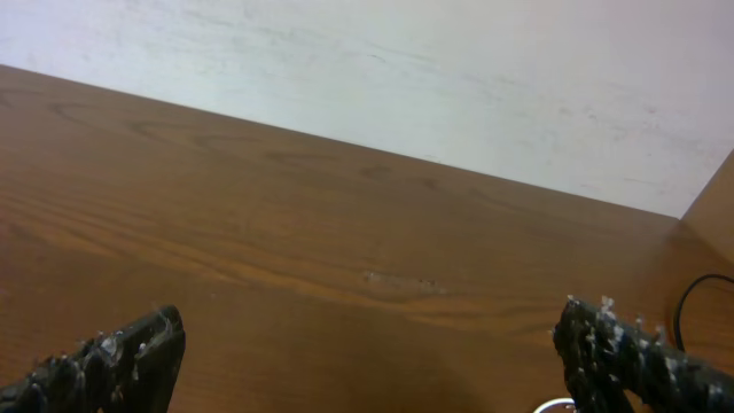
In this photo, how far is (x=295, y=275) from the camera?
33.8cm

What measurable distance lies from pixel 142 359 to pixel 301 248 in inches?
11.66

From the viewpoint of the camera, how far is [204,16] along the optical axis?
1.749 ft

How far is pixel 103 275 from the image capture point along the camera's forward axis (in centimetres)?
29.4

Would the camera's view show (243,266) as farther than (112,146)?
No

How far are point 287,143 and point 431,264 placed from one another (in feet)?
0.97

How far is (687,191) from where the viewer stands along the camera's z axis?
0.62m

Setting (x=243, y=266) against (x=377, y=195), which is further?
(x=377, y=195)

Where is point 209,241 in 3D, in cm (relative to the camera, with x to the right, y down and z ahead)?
(-14.6, 3.5, 35.2)

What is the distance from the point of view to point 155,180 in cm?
41.6

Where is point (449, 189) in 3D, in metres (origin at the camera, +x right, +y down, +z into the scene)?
(0.126, -0.022, 0.551)

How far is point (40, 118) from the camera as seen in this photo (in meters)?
0.48

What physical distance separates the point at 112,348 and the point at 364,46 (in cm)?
53.7

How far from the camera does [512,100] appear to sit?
566mm

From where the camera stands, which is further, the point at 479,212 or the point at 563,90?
the point at 563,90

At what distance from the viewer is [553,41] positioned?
1.707 ft

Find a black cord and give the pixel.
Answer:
(677, 325)

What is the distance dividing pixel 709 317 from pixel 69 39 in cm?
93.3
